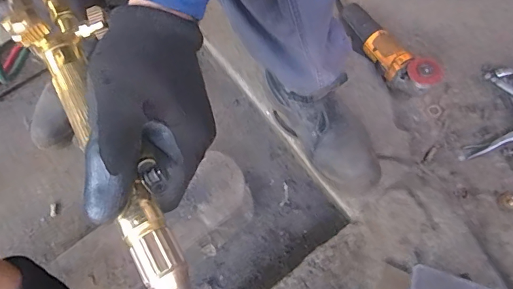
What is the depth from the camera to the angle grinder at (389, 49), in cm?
81.3
